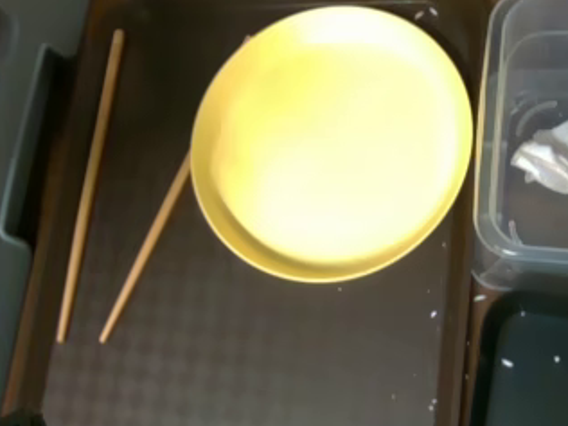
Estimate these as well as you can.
From the viewpoint of this photo, point (162, 399) is 15.3 in away.
The camera sees point (532, 407) at a depth of 12.4 in.
From the look of it, point (2, 297) is 16.8 in from the camera.
Measured in 3D, the distance from point (412, 311) to point (532, 407) is 3.5 in.
